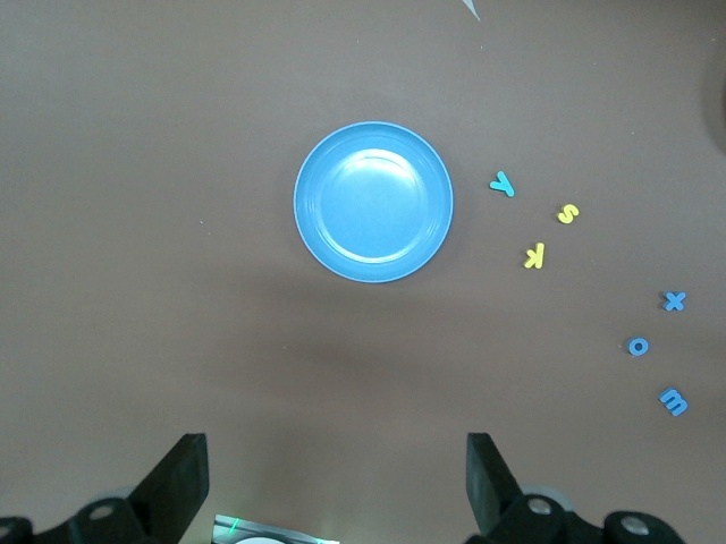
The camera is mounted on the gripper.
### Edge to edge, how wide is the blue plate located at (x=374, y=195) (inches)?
The width across the blue plate located at (x=374, y=195) works out to 7.7 in.

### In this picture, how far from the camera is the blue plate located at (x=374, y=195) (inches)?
The range from the camera to the blue plate located at (x=374, y=195) is 22.0 in.

